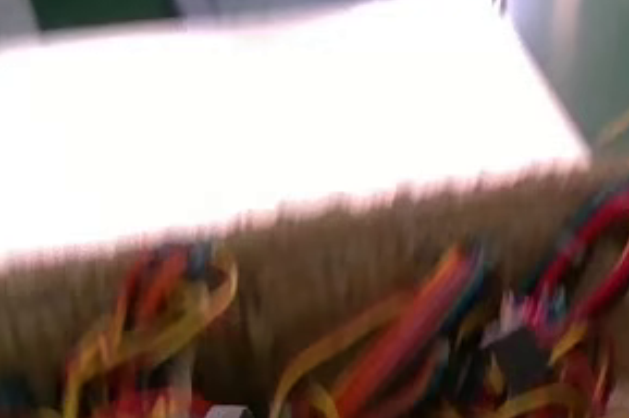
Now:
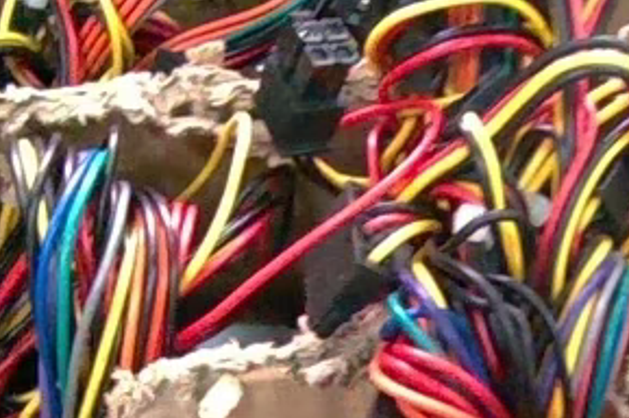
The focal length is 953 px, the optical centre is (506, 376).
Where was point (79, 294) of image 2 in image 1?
out of view
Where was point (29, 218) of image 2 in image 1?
out of view
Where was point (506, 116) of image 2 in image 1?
out of view
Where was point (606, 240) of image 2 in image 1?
out of view
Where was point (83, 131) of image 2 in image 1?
out of view
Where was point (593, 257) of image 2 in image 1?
out of view
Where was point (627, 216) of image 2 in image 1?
out of view
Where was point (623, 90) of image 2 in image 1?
out of view
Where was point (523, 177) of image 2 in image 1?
out of view
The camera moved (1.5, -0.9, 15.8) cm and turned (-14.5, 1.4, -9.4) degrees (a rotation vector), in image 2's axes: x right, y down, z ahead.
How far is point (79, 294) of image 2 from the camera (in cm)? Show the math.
Same point in image 1: out of view, so can't triangulate
Depth ≈ 15.9 cm
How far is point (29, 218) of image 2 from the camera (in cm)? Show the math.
Same point in image 1: out of view, so can't triangulate
Depth ≈ 16.2 cm
